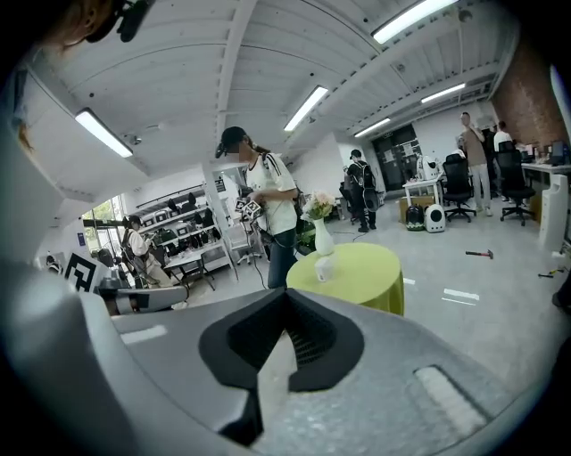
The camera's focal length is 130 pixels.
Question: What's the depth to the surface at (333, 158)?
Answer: 3856 mm.

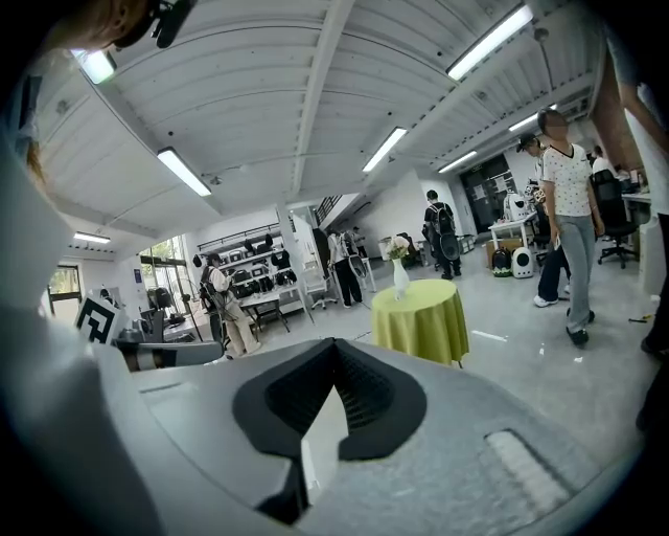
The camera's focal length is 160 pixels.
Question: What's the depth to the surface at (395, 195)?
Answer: 4572 mm.

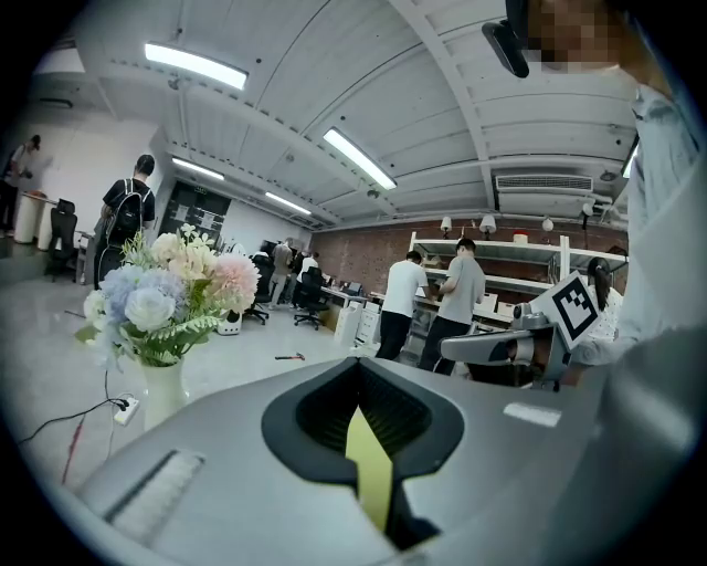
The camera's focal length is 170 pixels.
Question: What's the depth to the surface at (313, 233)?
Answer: 5849 mm.

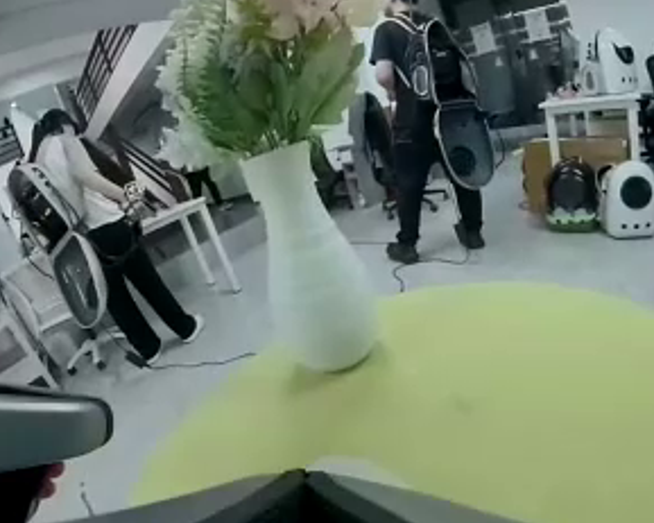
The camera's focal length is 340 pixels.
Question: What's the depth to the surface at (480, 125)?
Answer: 1820 mm.

